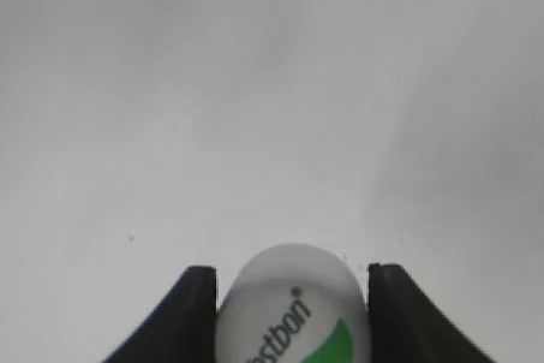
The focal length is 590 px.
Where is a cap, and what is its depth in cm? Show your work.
Pixel: (292, 331)
Edges: (216, 332), (369, 332)
Size in pixels = 369 - 216 = 153 px
Actual size ≈ 2.8 cm
Depth = focal length × actual size / size in pixels = 590 × 2.8 / 153 = 10.8 cm
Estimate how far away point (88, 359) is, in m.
0.18
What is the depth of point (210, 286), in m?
0.11
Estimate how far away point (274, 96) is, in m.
0.16
